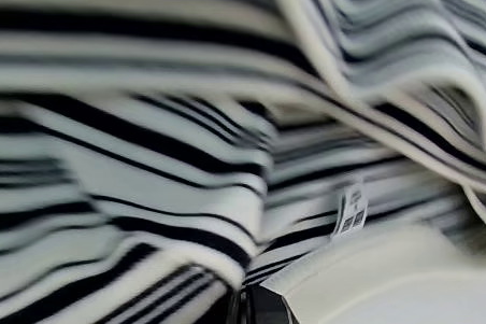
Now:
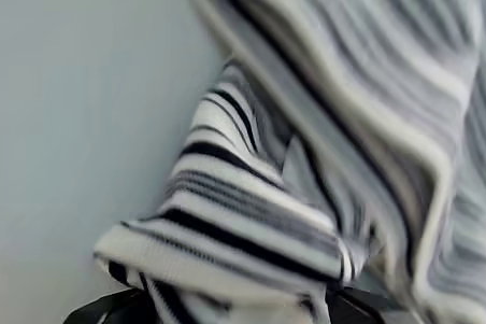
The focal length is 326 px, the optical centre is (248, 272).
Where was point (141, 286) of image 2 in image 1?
moved
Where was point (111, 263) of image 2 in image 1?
moved
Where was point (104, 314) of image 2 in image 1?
on the gripper
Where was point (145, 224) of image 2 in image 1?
moved
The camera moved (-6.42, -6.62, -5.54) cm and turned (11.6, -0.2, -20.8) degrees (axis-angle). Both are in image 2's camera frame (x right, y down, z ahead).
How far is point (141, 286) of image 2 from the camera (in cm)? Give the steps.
In image 1: it moved, so can't triangulate
Depth ≈ 8.7 cm
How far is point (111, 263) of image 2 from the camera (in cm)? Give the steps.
In image 1: it moved, so can't triangulate
Depth ≈ 8.5 cm
